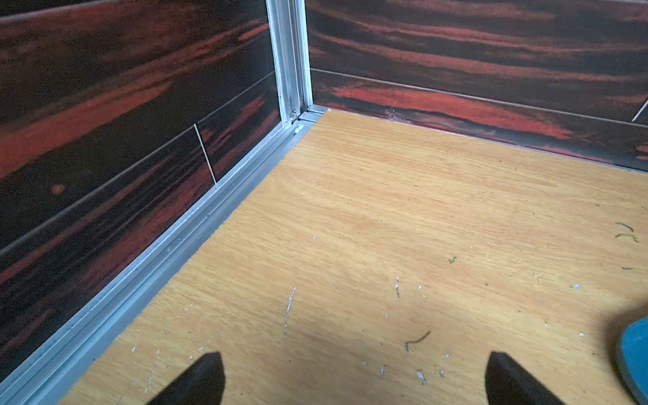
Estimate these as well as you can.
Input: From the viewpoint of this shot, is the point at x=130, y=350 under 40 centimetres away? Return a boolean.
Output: true
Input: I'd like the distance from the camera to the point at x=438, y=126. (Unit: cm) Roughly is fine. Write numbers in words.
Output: forty centimetres
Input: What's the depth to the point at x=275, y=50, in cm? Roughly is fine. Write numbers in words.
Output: forty-one centimetres
